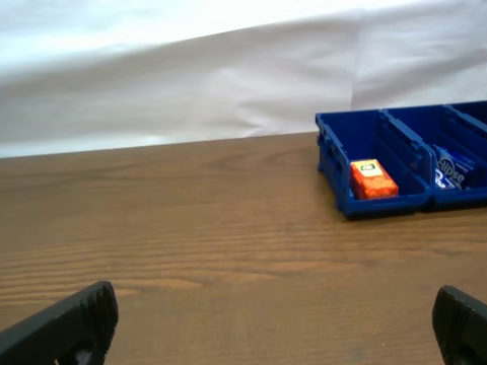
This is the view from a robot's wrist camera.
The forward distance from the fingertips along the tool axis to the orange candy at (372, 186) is 276 mm.
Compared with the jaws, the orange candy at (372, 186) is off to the right.
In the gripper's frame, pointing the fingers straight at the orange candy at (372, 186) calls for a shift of 103 mm to the right and 99 mm down.
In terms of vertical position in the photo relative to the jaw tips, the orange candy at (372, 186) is further up.
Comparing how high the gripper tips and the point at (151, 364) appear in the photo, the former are higher.
